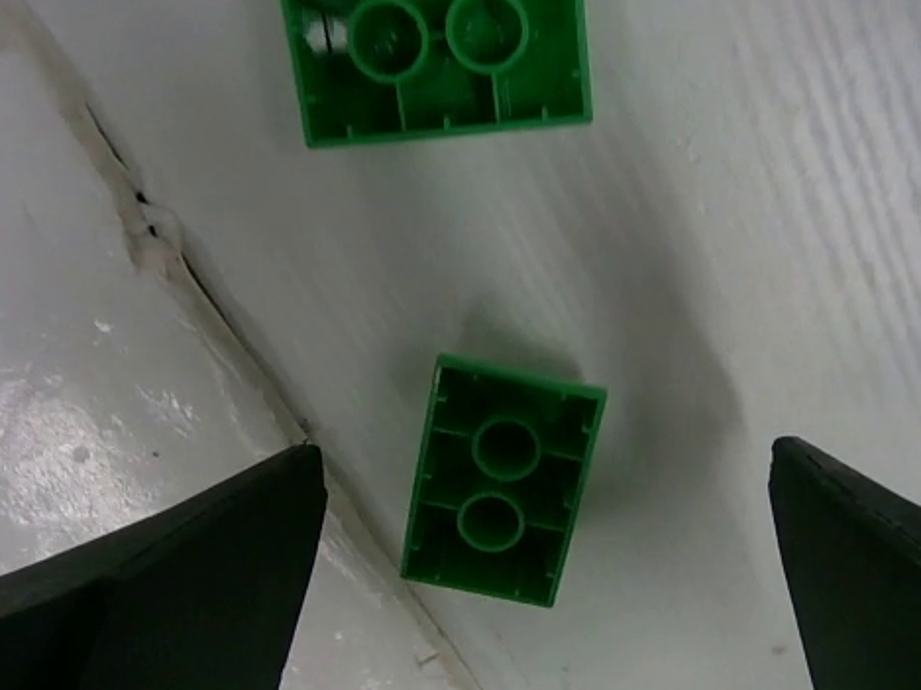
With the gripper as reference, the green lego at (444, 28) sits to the left.
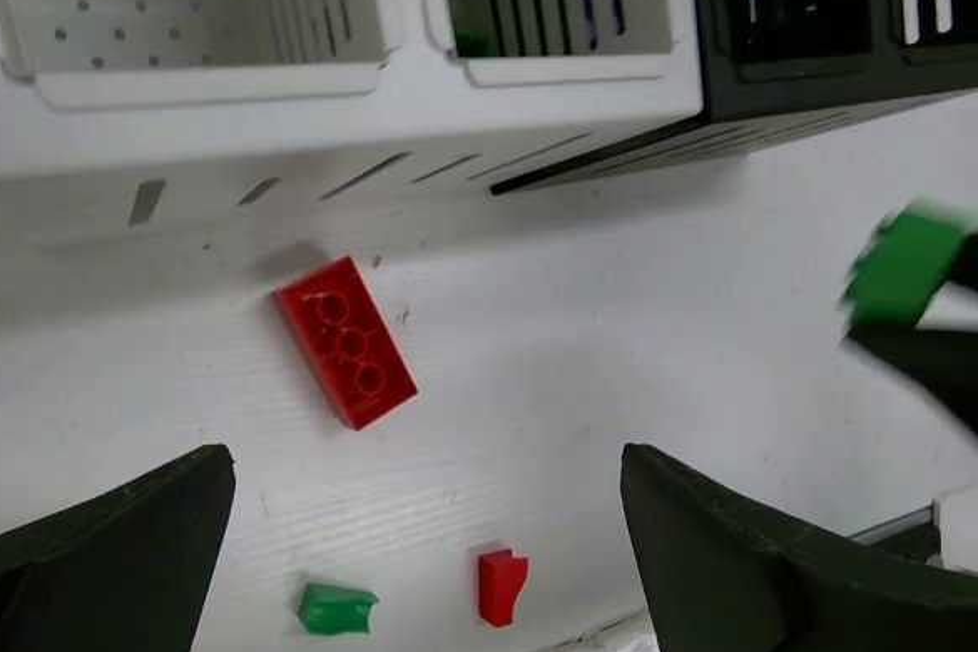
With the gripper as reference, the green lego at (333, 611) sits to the left.
